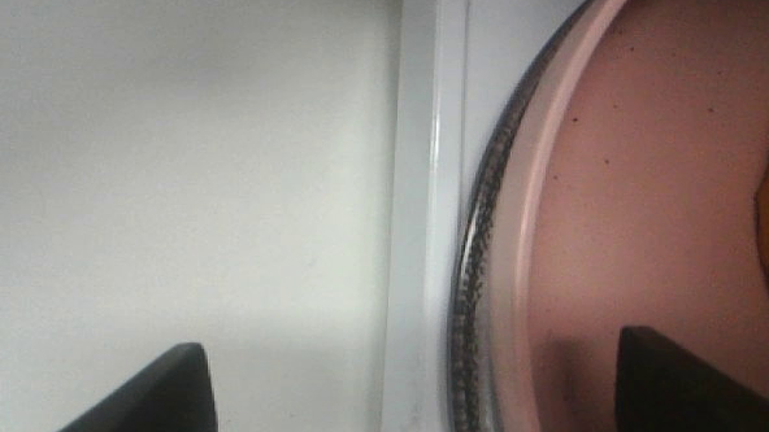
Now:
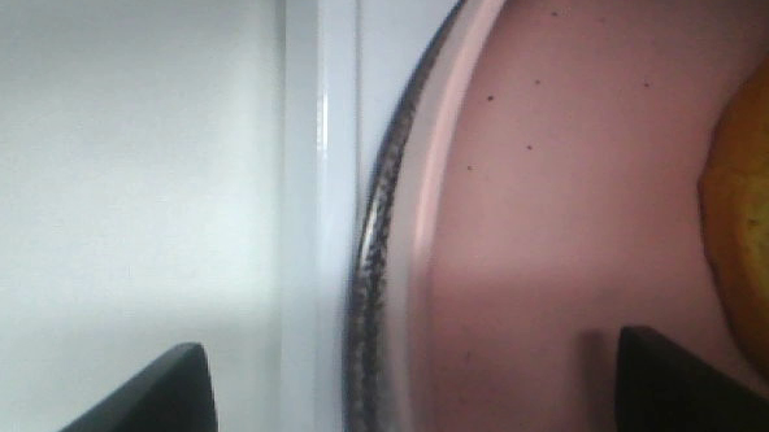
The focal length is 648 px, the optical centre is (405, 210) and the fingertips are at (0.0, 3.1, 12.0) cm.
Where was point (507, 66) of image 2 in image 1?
[590, 93]
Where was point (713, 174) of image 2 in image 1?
[768, 189]
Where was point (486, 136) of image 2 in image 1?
[568, 152]
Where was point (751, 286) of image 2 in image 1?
out of view
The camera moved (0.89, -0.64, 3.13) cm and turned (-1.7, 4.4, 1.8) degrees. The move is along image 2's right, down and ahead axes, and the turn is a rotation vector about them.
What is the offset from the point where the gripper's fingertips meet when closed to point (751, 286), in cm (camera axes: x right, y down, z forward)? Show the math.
In image 1: out of view, so can't triangulate
Depth ≈ 14.1 cm
Right of the camera = (x - centre x) × depth / focal length = (751 - 405) × 14.1 / 648 = 7.5 cm
Down from the camera = (y - centre y) × depth / focal length = (286 - 210) × 14.1 / 648 = 1.7 cm
From the fingertips = (right, down, depth) - fingertips = (7.5, 1.7, 14.1) - (0.0, 3.1, 12.0) = (7.5, -1.4, 2.1) cm
Between the fingers? no
